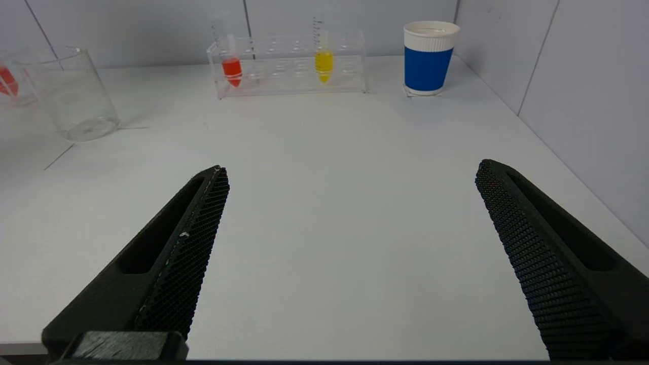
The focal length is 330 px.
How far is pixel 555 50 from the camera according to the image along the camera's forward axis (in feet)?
1.184

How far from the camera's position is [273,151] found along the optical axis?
1.301ft

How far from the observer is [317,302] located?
23.7 cm

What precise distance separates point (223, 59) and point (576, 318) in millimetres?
545

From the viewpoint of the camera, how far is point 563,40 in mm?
347

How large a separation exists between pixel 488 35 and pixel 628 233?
1.198 ft

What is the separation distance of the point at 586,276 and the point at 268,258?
0.229m

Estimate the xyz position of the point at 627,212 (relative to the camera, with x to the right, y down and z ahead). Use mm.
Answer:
(258, 22, 281)

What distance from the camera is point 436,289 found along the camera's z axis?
0.241 m

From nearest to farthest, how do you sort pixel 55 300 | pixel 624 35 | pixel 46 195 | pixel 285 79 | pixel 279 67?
pixel 55 300, pixel 624 35, pixel 46 195, pixel 285 79, pixel 279 67

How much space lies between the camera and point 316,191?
1.099ft

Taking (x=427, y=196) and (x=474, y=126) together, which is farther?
(x=474, y=126)

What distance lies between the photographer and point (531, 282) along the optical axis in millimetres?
88

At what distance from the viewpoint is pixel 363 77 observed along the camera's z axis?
0.535 m

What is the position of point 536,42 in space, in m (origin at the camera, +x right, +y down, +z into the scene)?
(0.253, -0.174, 0.395)

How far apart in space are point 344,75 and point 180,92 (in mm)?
278

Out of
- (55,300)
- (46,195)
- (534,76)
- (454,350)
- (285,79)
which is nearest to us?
(454,350)

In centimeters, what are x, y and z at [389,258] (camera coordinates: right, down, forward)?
(5.0, 5.8, 26.5)

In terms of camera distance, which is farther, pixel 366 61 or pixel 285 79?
pixel 366 61

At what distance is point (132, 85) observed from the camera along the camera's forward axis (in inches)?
23.23

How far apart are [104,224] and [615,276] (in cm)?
36.4

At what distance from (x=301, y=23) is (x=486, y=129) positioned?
40.8 cm
